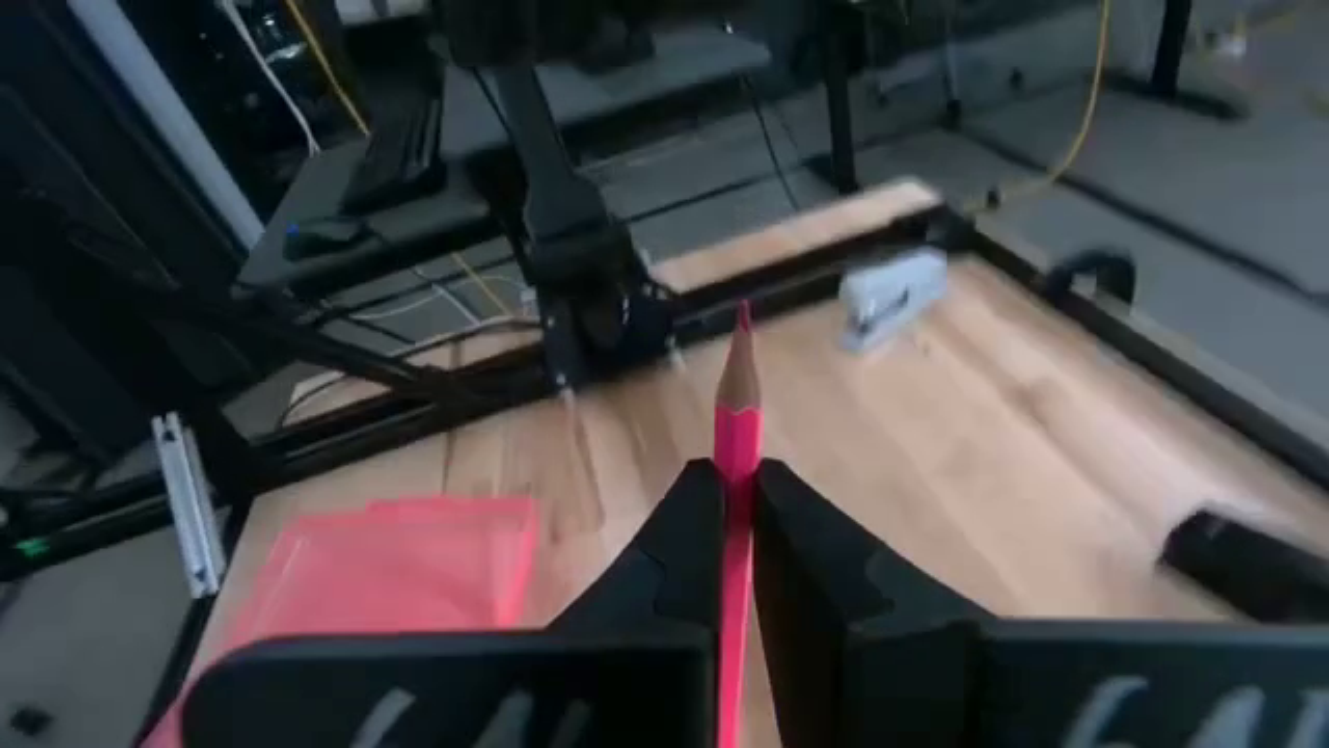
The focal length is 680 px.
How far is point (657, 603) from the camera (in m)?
0.063
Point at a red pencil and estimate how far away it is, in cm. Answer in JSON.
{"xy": [740, 393], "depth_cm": 9.7}
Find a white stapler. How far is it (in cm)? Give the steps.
Pixel: (887, 291)
Edges: (882, 264), (902, 326)
Span in the image = √((902 - 882)² + (326 - 264)²) = 65 px
Actual span ≈ 5.8 cm
Depth = focal length × actual span / span in the image = 680 × 5.8 / 65 = 60.7 cm
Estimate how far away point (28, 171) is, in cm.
46.5
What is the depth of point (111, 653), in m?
1.588
